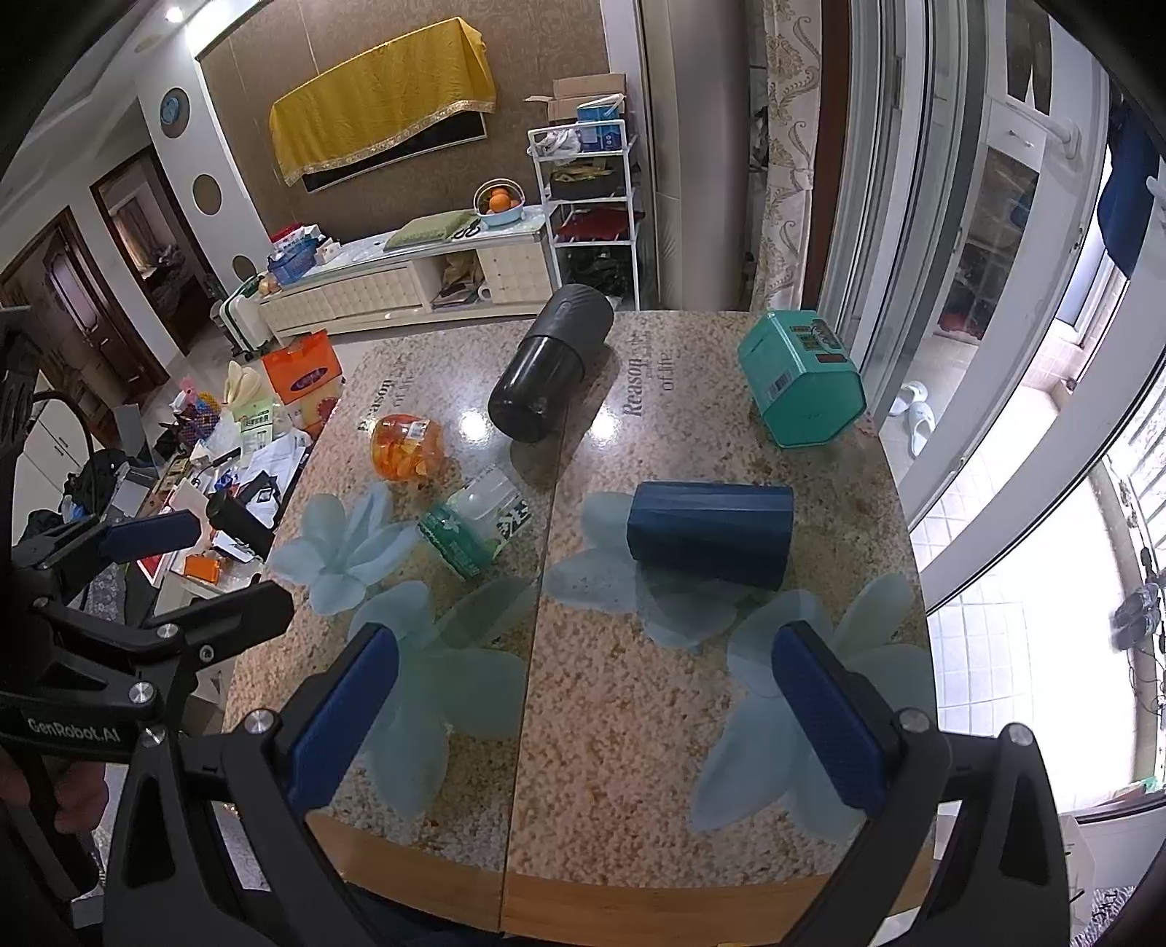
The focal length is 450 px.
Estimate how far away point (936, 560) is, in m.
0.666
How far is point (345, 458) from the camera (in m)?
0.473
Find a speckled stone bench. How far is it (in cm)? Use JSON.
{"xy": [619, 691], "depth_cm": 30.3}
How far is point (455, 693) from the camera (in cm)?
31.5
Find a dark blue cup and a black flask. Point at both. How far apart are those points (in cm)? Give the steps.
Dark blue cup: pixel (710, 533), depth: about 29.9 cm
Black flask: pixel (542, 378), depth: about 40.3 cm
Gap in the image plane: about 18.4 cm
Depth gap = 40.3 - 29.9 = 10.4 cm
Straight-line distance = sqrt(gap in the image plane^2 + depth gap^2) = sqrt(18.4^2 + 10.4^2) = 21.1 cm
